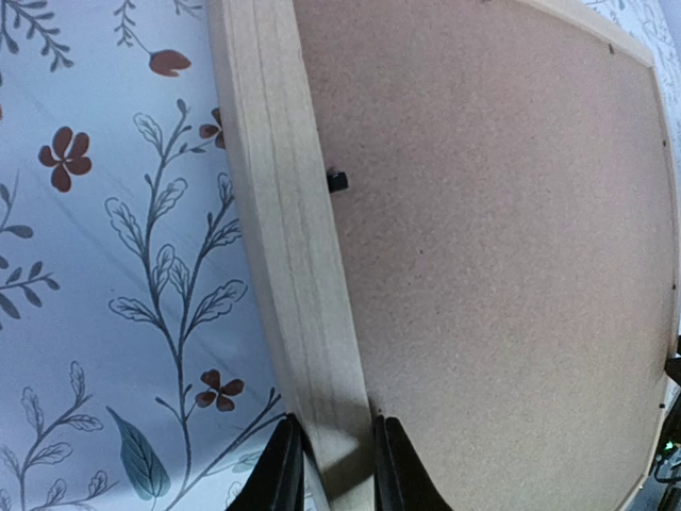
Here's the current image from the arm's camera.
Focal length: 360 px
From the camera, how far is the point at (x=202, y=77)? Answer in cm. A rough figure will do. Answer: 9cm.
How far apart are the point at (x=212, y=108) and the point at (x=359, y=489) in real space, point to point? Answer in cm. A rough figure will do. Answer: 12cm.
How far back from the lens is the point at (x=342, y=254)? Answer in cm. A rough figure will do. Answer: 10cm.
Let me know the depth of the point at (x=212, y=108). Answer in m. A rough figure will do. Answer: 0.09m.
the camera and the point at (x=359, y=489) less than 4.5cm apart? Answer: Nope.
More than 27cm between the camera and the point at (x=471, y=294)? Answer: Nope.
